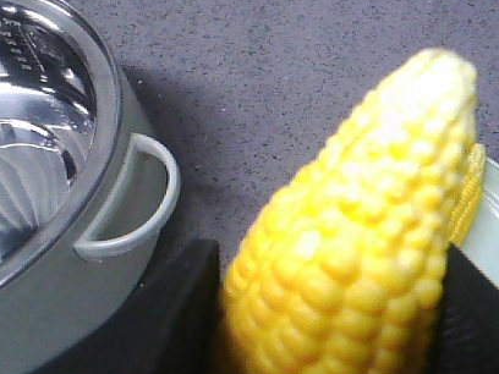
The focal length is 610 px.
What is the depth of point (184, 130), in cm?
49.2
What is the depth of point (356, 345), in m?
0.094
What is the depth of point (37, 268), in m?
0.311
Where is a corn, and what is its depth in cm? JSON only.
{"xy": [332, 287], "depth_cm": 9.4}
